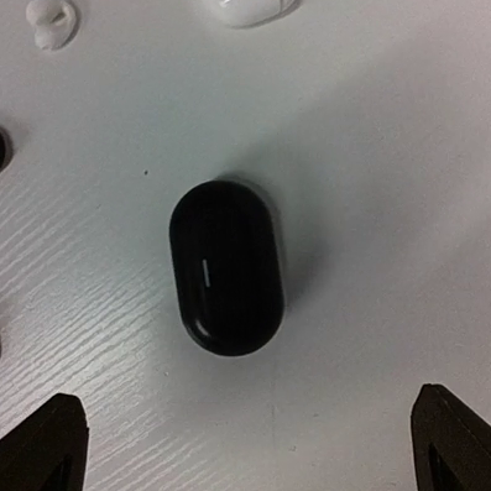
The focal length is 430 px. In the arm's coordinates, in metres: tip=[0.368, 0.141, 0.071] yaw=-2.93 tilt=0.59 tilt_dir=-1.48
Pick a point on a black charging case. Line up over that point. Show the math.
Black charging case: pixel (226, 266)
Going straight down, the gripper lands at: (233, 362)
Gap right in the image ≈ -0.002 m
Gap up in the image ≈ 0.036 m
Image right, in the arm's axes = (cos(yaw), sin(yaw)) = (cos(-2.93), sin(-2.93)) = (-0.978, -0.210)
Image up, in the arm's axes = (-sin(yaw), cos(yaw)) = (0.210, -0.978)
Move = gap right * image right + gap up * image up = -0.002 * (-0.978, -0.210) + 0.036 * (0.210, -0.978) = (0.010, -0.035) m
Target = tip + move = (0.368, 0.141) + (0.010, -0.035) = (0.378, 0.106) m
Distance to move = sqrt(0.010^2 + (-0.035)^2) = 0.036 m
Lined up to begin with (within 0.02 m)? 0.036 >= 0.02, so no
